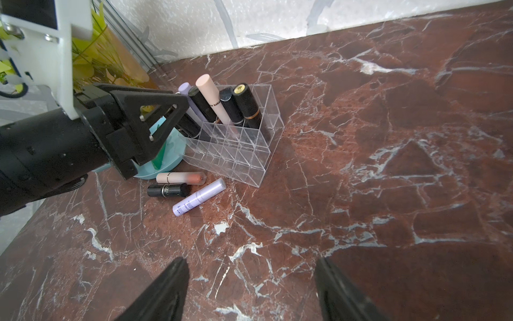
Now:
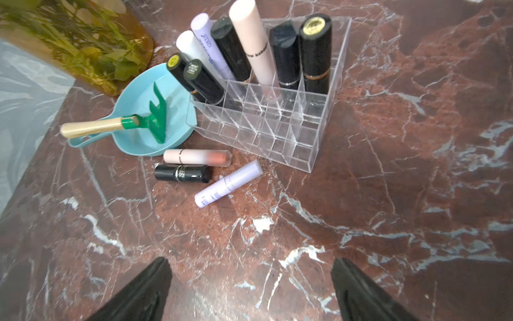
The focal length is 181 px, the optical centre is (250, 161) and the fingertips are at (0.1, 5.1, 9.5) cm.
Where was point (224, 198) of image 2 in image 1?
[196, 209]
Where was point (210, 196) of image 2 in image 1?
[184, 206]
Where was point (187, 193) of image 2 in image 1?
[170, 206]
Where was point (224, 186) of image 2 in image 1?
[195, 198]
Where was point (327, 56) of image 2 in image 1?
[251, 105]
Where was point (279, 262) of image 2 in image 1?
[229, 257]
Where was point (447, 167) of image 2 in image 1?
[348, 180]
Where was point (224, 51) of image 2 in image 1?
[197, 103]
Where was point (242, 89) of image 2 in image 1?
[212, 128]
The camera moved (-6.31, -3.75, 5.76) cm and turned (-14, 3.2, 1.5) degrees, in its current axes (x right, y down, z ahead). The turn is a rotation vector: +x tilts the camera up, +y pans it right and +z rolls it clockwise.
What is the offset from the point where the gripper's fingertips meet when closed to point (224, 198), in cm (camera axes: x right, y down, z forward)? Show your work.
Match in image 1: (196, 209)
Lens distortion: small
With the camera's turn undone = (196, 209) rotated by (14, -3.2, -1.5) degrees = (188, 166)
Shift in x = 188 − 224 = -36 px
Pixels from centre = 188 − 250 = -62 px
Depth = (focal length × move right − pixels from centre × move ahead) ÷ shift = (181 × (-6.31) − (-62) × 5.76) ÷ (-36) = (-1142.11 − (-357.12)) ÷ (-36) = -784.99 ÷ (-36) = 21.8 cm
Right of the camera ≈ -3.1 cm
Down from the camera ≈ 4.2 cm
Offset = (right, down, depth) − fingertips = (-3.1, 4.2, 21.8) − (0.1, 5.1, 9.5) = (-3.2, -0.9, 12.3) cm
Between the fingers? no
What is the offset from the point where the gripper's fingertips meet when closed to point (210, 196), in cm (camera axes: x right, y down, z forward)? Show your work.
Match in image 1: (184, 206)
Lens distortion: small
With the camera's turn undone = (184, 206) rotated by (14, -3.2, -1.5) degrees = (175, 163)
Shift in x = 175 − 210 = -35 px
Pixels from centre = 175 − 250 = -75 px
Depth = (focal length × move right − pixels from centre × move ahead) ÷ shift = (181 × (-6.31) − (-75) × 5.76) ÷ (-35) = (-1142.11 − (-432)) ÷ (-35) = -710.11 ÷ (-35) = 20.3 cm
Right of the camera ≈ -4.5 cm
Down from the camera ≈ 3.6 cm
Offset = (right, down, depth) − fingertips = (-4.5, 3.6, 20.3) − (0.1, 5.1, 9.5) = (-4.6, -1.5, 10.8) cm
Between the fingers? no
